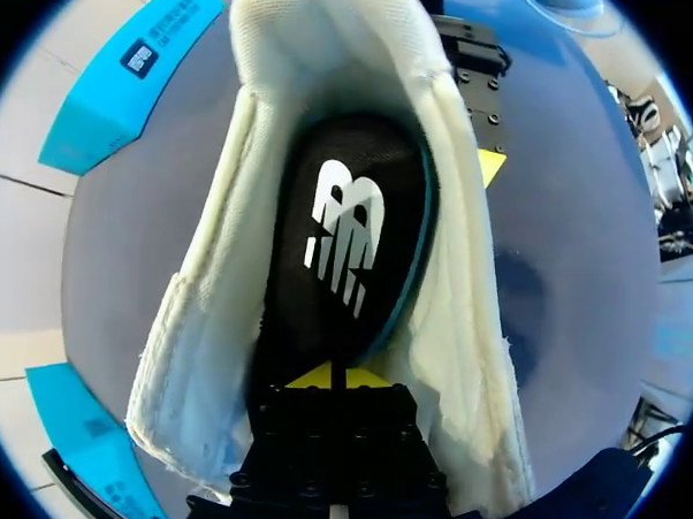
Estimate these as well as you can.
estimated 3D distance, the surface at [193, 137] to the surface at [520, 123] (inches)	11.1
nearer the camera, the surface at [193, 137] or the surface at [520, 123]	surface at [520, 123]
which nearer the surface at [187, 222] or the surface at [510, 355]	surface at [510, 355]
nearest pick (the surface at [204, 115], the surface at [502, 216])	surface at [502, 216]
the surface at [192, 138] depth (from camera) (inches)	7.0
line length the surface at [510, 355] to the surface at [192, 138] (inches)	12.2
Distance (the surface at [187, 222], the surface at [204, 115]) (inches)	4.5
